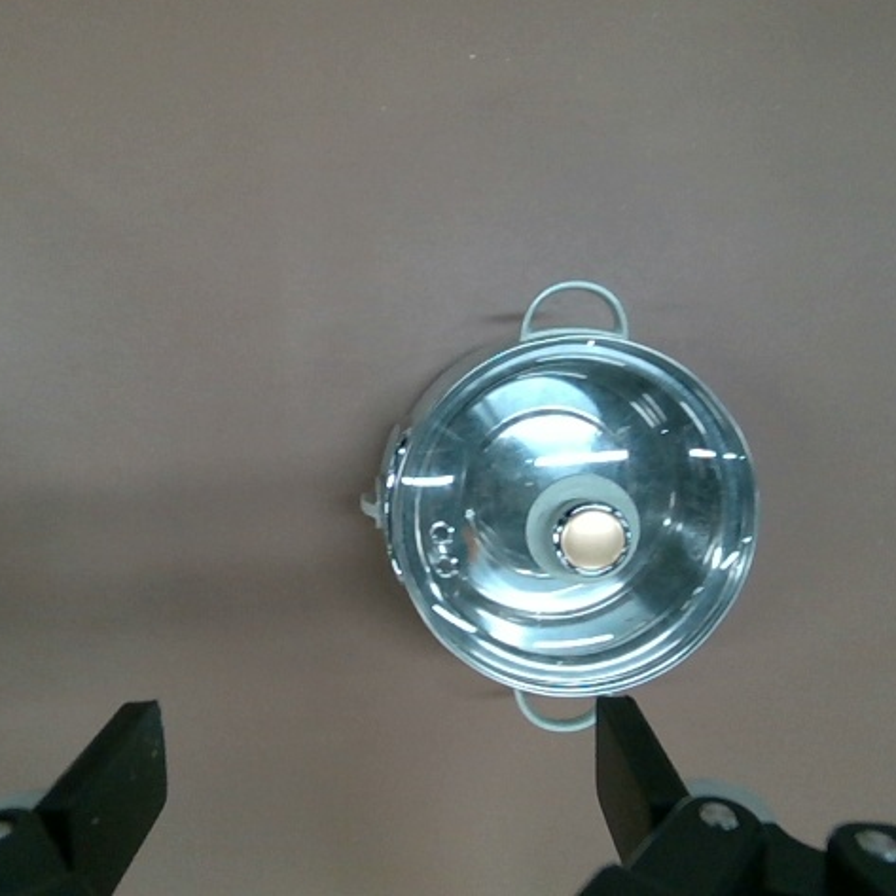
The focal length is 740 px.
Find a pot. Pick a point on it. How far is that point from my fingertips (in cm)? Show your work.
Where the fingertips would meet: at (380, 711), depth ≈ 16.4 cm
Pot: at (576, 538), depth ≈ 43.5 cm
Ahead = object depth - fingertip depth = 43.5 - 16.4 = 27.1 cm
Right of the fingertips ≈ 9.8 cm
Down from the fingertips ≈ -0.4 cm
Distance = sqrt(ahead^2 + right^2 + down^2) = sqrt(27.1^2 + 9.8^2 + (-0.4)^2) = 28.8 cm
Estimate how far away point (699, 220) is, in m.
0.592
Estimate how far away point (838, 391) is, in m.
0.607
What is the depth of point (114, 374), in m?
0.601
